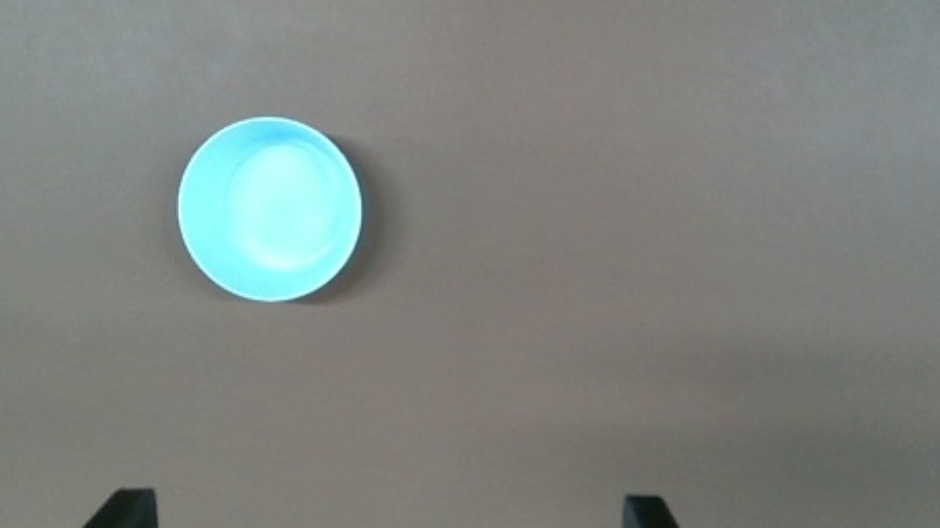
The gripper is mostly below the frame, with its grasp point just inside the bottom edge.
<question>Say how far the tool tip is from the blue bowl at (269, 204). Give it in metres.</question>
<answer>0.415 m</answer>
